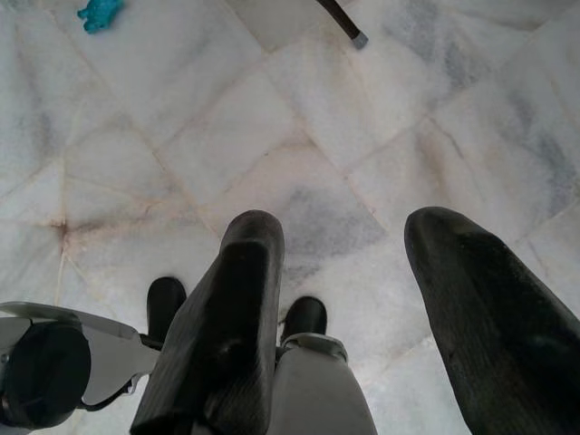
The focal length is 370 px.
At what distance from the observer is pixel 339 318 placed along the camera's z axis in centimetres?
64.6

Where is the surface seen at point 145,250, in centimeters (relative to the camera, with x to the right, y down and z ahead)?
(-26.5, 7.2, 66.8)

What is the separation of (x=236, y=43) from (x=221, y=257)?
730 millimetres

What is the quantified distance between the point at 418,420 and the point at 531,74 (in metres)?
0.671

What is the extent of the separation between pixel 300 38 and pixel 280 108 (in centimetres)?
14.7

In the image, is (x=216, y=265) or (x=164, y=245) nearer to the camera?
(x=216, y=265)

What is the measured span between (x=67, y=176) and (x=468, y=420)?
2.562 feet

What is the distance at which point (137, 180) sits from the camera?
686 millimetres

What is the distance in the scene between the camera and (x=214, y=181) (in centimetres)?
68.1

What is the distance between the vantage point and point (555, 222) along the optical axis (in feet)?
2.163

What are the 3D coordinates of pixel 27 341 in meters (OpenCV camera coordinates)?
(-0.204, 0.101, 0.282)

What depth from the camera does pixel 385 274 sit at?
0.653 metres

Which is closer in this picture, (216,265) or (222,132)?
(216,265)

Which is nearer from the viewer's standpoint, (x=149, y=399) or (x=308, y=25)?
(x=149, y=399)

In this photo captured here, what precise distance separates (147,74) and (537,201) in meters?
0.776

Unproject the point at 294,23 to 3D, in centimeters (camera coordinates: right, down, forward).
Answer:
(0.8, -37.0, 71.6)

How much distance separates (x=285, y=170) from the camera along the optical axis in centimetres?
68.1

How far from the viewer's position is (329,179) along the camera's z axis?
0.677m

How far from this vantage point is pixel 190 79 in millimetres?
707

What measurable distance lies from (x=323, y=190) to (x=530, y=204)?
381 mm

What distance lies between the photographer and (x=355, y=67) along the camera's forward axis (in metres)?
0.703
